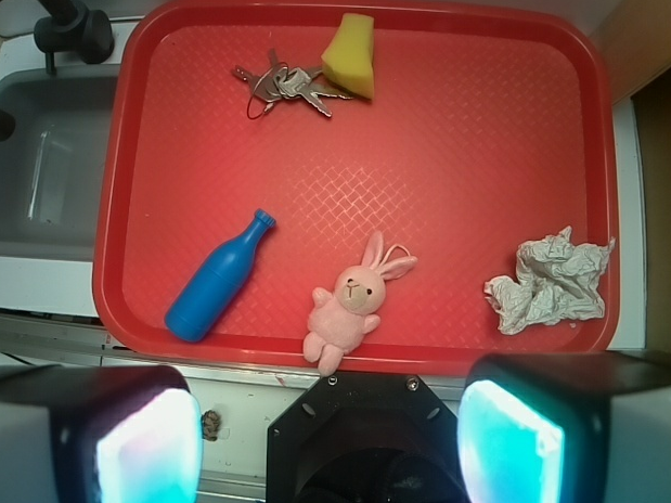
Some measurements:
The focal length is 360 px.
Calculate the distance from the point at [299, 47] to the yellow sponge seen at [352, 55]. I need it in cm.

6.0

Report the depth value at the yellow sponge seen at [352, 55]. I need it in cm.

27.3

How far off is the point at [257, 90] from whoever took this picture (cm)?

29.5

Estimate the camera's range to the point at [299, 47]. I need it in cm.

30.5

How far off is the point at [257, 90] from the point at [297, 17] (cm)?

7.6

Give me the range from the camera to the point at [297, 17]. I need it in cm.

30.3

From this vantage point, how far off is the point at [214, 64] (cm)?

30.1

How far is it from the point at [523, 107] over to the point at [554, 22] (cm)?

8.2

